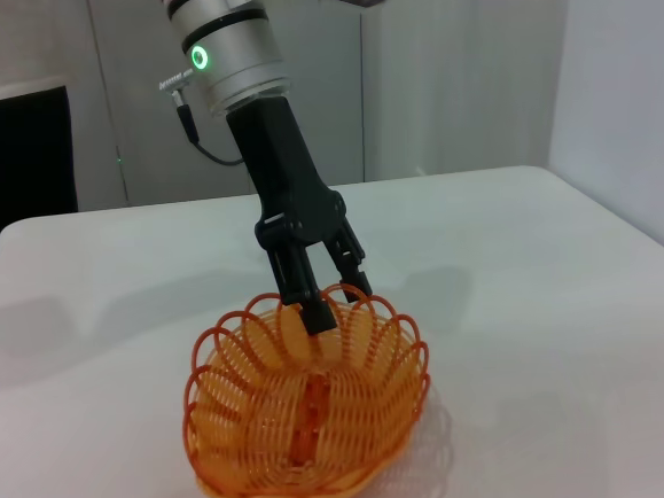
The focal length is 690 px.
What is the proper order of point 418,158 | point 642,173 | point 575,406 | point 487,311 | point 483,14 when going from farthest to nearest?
point 418,158
point 483,14
point 642,173
point 487,311
point 575,406

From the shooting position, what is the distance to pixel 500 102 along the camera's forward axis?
3.852 ft

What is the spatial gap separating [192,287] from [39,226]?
21.2 cm

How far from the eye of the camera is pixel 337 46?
1977 millimetres

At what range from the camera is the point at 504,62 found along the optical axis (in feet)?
3.735

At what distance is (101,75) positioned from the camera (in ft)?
5.692

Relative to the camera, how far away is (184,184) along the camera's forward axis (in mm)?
1902

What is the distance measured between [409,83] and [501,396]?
49.22 inches

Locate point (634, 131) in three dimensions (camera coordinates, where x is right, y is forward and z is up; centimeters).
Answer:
(29.5, 68.0, 11.5)

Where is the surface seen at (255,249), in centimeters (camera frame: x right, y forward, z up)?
(-7.2, 65.2, -0.1)

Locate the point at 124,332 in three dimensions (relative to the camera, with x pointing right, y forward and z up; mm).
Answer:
(-157, 529, -63)

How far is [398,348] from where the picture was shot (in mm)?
424

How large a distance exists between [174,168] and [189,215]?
1.197 metres

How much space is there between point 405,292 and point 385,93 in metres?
1.305

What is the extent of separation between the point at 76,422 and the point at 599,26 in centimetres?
61.3

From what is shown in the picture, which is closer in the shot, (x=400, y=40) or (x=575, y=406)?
(x=575, y=406)

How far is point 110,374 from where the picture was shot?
0.484 metres

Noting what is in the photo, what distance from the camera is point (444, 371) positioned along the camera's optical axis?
483 millimetres

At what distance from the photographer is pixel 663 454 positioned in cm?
40.9

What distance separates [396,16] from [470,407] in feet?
4.436

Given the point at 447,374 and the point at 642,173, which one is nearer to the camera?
the point at 447,374

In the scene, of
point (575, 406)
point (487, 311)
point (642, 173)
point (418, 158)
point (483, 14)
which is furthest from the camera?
point (418, 158)

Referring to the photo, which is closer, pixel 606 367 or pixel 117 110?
pixel 606 367
